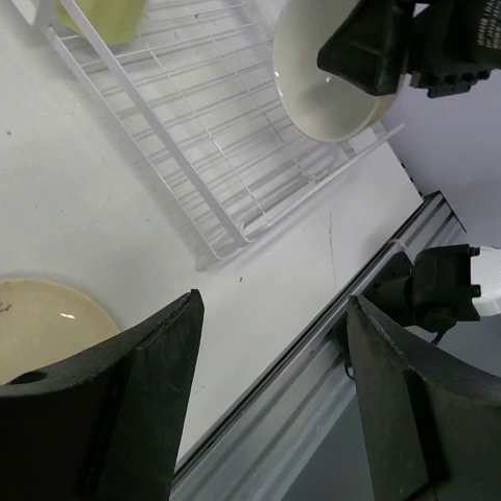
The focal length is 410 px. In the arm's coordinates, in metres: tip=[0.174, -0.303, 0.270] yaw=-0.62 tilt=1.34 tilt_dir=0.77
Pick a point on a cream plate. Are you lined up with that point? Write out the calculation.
Cream plate: at (18, 326)
Where the gripper would land if lowered straight down: (101, 367)
Error right in the image: about -0.067 m
Error up in the image: about 0.026 m
Image right, in the arm's axes = (cos(yaw), sin(yaw)) = (cos(-0.62), sin(-0.62)) = (0.814, -0.581)
Image up, in the arm's axes = (-sin(yaw), cos(yaw)) = (0.581, 0.814)
Move = error right * image right + error up * image up = -0.067 * (0.814, -0.581) + 0.026 * (0.581, 0.814) = (-0.039, 0.060) m
Goal = tip + move = (0.174, -0.303) + (-0.039, 0.060) = (0.135, -0.243) m
Length of the move = sqrt((-0.039)^2 + 0.060^2) = 0.072 m
Lined up (within 0.02 m)? 0.072 >= 0.02, so no
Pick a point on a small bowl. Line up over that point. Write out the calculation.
Small bowl: at (329, 109)
Where the gripper would land if lowered straight down: (101, 367)
Error right in the image: about 0.099 m
Error up in the image: about 0.197 m
Image right, in the arm's axes = (cos(yaw), sin(yaw)) = (cos(-0.62), sin(-0.62)) = (0.814, -0.581)
Image up, in the arm's axes = (-sin(yaw), cos(yaw)) = (0.581, 0.814)
Move = error right * image right + error up * image up = 0.099 * (0.814, -0.581) + 0.197 * (0.581, 0.814) = (0.195, 0.103) m
Goal = tip + move = (0.174, -0.303) + (0.195, 0.103) = (0.369, -0.200) m
Length of the move = sqrt(0.195^2 + 0.103^2) = 0.221 m
Lined up before the move (within 0.02 m)? 0.221 >= 0.02, so no
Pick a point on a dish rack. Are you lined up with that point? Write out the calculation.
Dish rack: at (190, 91)
Where the gripper would land if lowered straight down: (101, 367)
Error right in the image: about 0.038 m
Error up in the image: about 0.316 m
Image right, in the arm's axes = (cos(yaw), sin(yaw)) = (cos(-0.62), sin(-0.62)) = (0.814, -0.581)
Image up, in the arm's axes = (-sin(yaw), cos(yaw)) = (0.581, 0.814)
Move = error right * image right + error up * image up = 0.038 * (0.814, -0.581) + 0.316 * (0.581, 0.814) = (0.215, 0.235) m
Goal = tip + move = (0.174, -0.303) + (0.215, 0.235) = (0.389, -0.068) m
Length of the move = sqrt(0.215^2 + 0.235^2) = 0.319 m
Lined up (within 0.02 m)? 0.319 >= 0.02, so no
